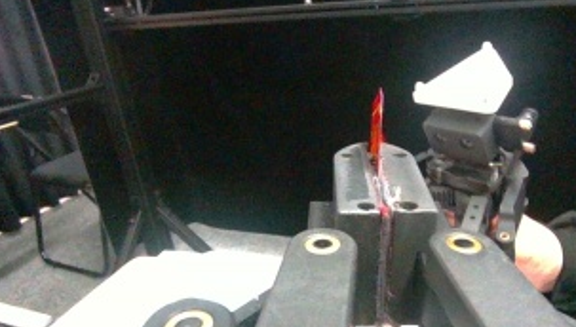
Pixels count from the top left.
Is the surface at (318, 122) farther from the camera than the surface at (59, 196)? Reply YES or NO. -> NO
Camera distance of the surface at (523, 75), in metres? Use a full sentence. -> By my estimate, the surface at (523, 75) is 1.03 m from the camera.
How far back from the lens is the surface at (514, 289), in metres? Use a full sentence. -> The estimated depth of the surface at (514, 289) from the camera is 0.06 m.
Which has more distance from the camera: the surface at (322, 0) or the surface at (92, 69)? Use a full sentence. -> Between the surface at (92, 69) and the surface at (322, 0), the one lying at greater depth is the surface at (92, 69).
